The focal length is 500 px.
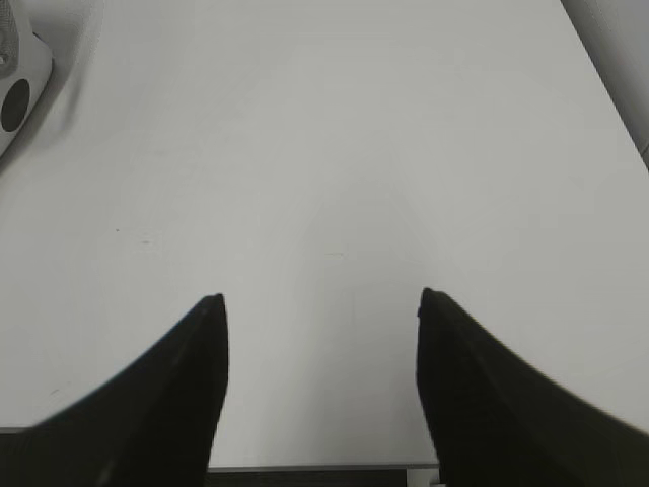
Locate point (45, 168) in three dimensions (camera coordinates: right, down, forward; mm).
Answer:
(-251, -50, 448)

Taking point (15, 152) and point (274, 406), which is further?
point (15, 152)

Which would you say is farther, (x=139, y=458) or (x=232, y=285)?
(x=232, y=285)

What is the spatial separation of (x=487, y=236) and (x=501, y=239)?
0.037ft

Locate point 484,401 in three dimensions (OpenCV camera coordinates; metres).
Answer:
(0.025, 0.028, 0.079)

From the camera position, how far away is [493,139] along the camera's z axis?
0.466 m

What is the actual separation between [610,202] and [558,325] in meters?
0.133

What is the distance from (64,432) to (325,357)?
0.292 metres

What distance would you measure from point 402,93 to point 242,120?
0.162 meters

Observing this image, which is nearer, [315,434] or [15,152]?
[315,434]

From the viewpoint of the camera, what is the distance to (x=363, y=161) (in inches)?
17.80

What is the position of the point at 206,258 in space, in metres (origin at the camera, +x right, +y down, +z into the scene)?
(-0.096, 0.027, 0.396)

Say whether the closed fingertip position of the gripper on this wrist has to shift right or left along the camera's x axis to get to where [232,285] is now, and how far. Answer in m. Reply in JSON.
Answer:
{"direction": "left", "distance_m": 0.071}

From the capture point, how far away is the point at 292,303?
1.224 feet

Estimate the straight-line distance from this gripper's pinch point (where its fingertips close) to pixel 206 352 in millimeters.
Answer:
31

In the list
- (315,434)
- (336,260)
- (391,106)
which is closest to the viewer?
(315,434)

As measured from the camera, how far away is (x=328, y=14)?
1.897 feet

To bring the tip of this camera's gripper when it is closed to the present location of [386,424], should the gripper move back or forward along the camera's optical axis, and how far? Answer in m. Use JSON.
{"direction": "forward", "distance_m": 0.203}

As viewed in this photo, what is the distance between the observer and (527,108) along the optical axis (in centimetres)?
49.0

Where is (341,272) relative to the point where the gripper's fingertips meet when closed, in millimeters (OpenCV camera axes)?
(12, 12, 267)

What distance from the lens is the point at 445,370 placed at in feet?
0.324

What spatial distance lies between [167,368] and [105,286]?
0.330 metres

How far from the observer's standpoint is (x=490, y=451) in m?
0.076

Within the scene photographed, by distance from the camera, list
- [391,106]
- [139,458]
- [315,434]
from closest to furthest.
[139,458], [315,434], [391,106]

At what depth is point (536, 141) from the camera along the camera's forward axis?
0.464 metres

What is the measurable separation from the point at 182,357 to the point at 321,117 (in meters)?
0.417

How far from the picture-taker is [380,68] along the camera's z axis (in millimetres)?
524
